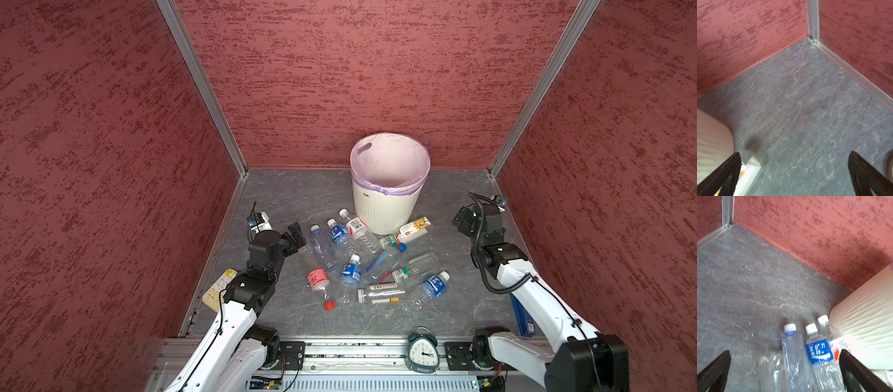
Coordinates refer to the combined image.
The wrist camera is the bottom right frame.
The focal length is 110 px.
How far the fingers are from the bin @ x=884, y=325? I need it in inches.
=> ~10.7 in
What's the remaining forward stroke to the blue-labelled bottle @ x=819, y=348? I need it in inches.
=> ~4.9 in
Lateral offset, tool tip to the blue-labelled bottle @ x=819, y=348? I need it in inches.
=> Right 3.4 in
